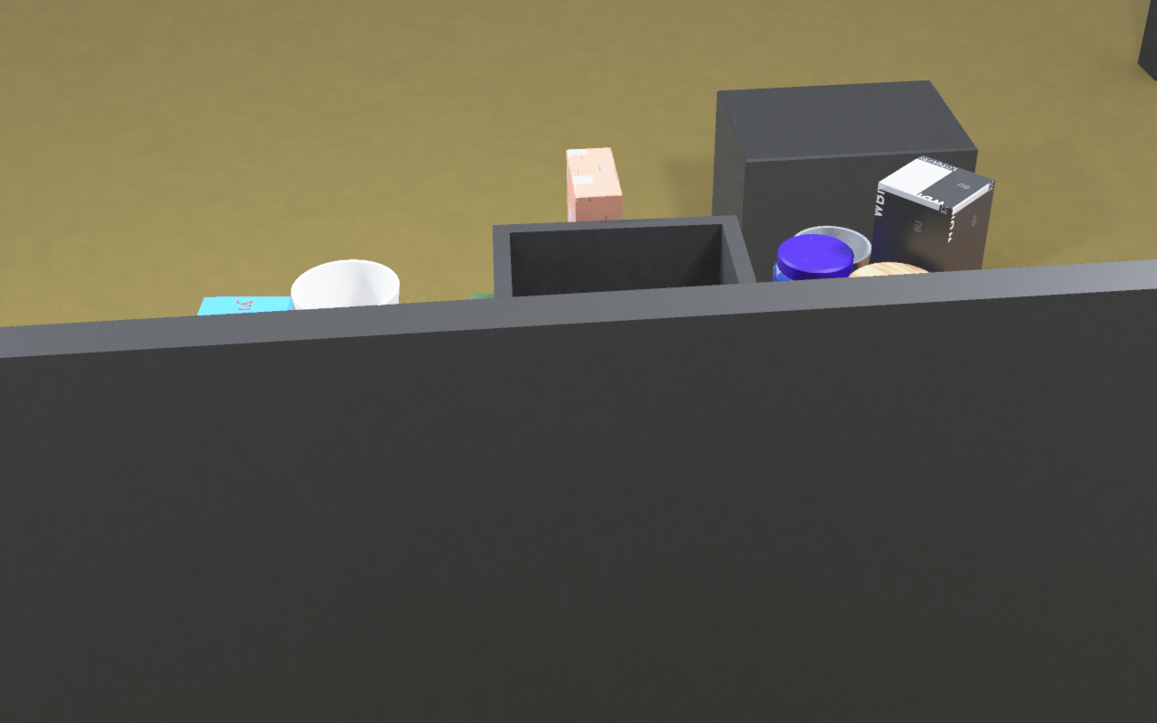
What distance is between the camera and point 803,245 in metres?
1.283

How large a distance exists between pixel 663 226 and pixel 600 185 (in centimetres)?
6.4

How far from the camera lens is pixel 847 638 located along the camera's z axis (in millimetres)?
630

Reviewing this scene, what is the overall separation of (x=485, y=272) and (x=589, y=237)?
1.812 m

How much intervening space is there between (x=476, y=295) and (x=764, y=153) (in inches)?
58.73

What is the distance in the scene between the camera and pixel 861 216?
278.3 cm

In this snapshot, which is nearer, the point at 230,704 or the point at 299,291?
the point at 230,704

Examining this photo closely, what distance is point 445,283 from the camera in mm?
2989

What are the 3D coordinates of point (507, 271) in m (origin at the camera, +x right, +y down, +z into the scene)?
(-0.055, -0.070, 1.165)

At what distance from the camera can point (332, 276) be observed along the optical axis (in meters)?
1.295

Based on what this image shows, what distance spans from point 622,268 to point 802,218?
158.9 cm

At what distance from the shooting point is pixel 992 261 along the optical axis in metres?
3.031

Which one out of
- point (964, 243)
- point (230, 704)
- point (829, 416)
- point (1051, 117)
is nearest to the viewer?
point (829, 416)

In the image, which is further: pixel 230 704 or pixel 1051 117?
pixel 1051 117

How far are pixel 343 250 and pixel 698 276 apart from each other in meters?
1.948

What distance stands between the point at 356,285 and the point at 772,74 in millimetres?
2679

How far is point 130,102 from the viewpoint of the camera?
3718mm

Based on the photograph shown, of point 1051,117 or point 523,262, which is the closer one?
point 523,262

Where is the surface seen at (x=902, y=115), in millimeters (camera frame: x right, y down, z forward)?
(612, -465, 2842)

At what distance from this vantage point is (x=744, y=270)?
1161 millimetres

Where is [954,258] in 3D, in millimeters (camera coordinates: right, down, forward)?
(307, -84, 1228)

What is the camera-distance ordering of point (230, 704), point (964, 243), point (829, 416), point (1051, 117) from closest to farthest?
point (829, 416)
point (230, 704)
point (964, 243)
point (1051, 117)

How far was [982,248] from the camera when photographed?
1261mm
